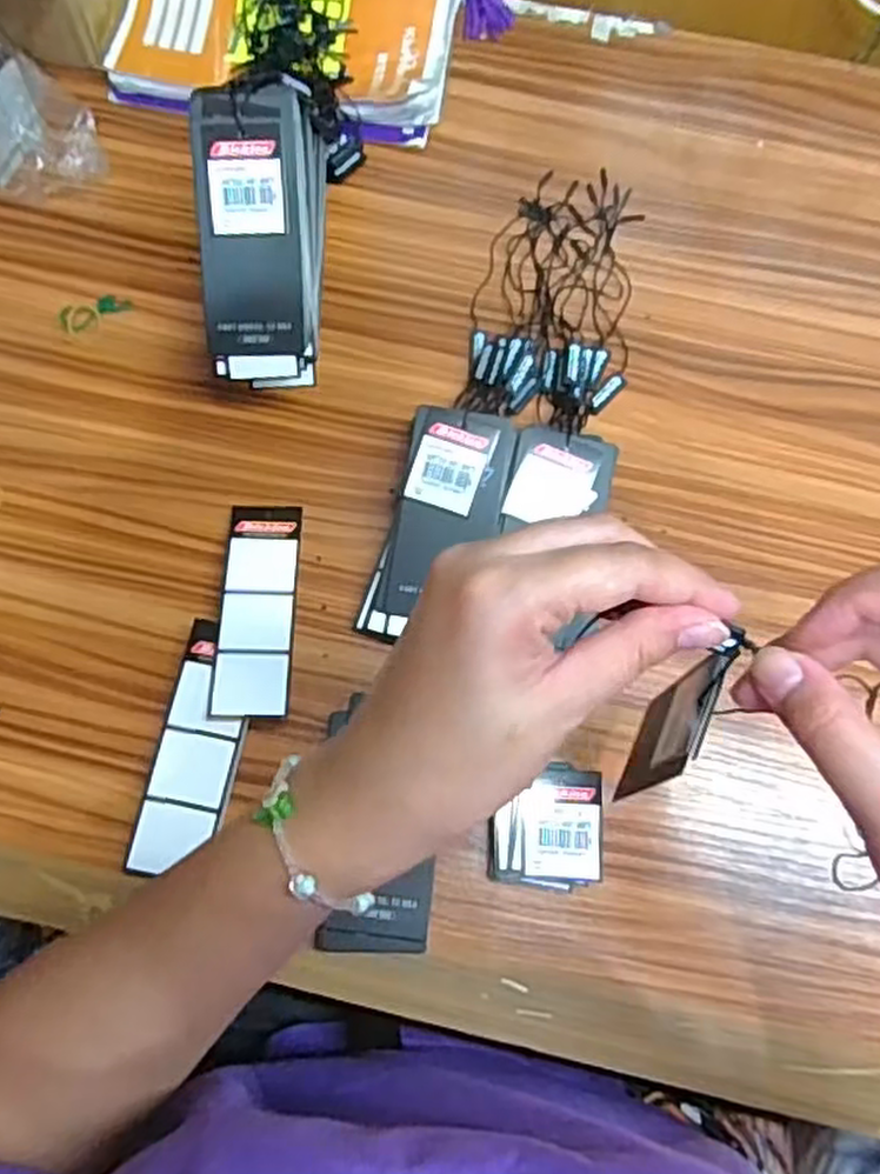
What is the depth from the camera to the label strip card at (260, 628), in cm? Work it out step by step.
Edges: (266, 508), (248, 721)
Real size parallel to the image plane ~ 10.8 cm
Apparent size = sqrt((266 - 248)**2 + (721 - 508)**2) = 214 px
Focal length ~ 860 px
Distance from the camera = focal length * real size / apparent size = 860 * 10.8 / 214 = 43.4 cm
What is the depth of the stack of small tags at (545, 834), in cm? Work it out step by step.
Edges: (558, 762), (559, 890)
Real size parallel to the image plane ~ 6.1 cm
Apparent size = sqrt((559 - 558)**2 + (890 - 762)**2) = 128 px
Distance from the camera = focal length * real size / apparent size = 860 * 6.1 / 128 = 41.0 cm
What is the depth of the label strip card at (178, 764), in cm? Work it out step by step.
Edges: (213, 622), (140, 876)
Real size parallel to the image plane ~ 12.5 cm
Apparent size = sqrt((213 - 140)**2 + (876 - 622)**2) = 264 px
Distance from the camera = focal length * real size / apparent size = 860 * 12.5 / 264 = 40.7 cm
